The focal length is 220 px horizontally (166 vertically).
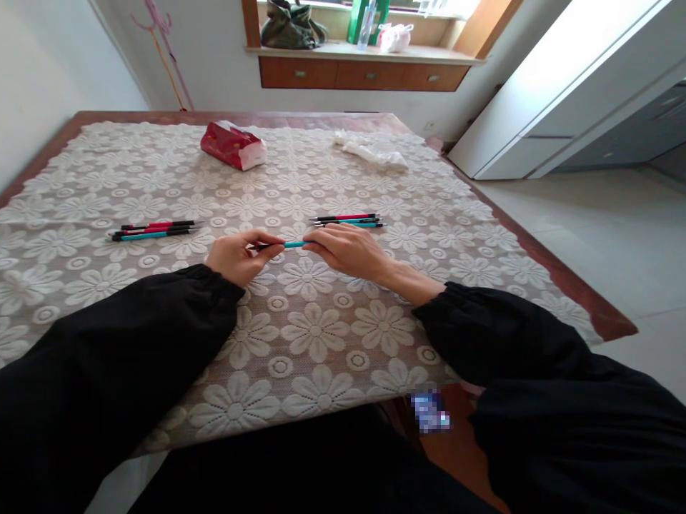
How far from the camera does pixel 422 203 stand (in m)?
0.504

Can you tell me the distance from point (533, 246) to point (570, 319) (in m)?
0.179

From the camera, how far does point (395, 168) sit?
1.884ft

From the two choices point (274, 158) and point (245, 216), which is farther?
point (274, 158)

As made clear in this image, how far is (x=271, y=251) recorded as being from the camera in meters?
0.301

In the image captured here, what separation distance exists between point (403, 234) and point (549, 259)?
0.911 ft

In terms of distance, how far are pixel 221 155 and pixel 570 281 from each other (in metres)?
0.736

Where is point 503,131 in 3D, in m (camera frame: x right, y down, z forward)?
(1.056, -1.108, 1.648)

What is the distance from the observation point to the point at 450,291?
0.309 meters

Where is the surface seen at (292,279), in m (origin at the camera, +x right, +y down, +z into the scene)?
(-0.079, 0.046, 0.332)

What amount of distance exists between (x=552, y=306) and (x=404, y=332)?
0.841 ft

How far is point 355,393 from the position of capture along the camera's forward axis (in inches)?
10.41

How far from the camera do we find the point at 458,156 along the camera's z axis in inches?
81.90

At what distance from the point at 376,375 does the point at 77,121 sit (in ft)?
3.149

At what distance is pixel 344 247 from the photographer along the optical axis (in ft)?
0.961

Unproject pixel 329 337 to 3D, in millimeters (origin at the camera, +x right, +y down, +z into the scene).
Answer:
(-20, 141, 294)

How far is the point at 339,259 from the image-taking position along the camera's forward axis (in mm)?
298

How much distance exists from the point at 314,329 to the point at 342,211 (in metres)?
0.288

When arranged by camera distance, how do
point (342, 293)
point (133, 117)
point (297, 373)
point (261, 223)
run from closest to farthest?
1. point (297, 373)
2. point (342, 293)
3. point (261, 223)
4. point (133, 117)

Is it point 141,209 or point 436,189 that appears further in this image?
point 436,189

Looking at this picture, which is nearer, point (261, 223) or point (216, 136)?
point (261, 223)

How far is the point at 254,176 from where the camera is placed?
46.1 centimetres

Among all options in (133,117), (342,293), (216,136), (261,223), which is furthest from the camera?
(133,117)
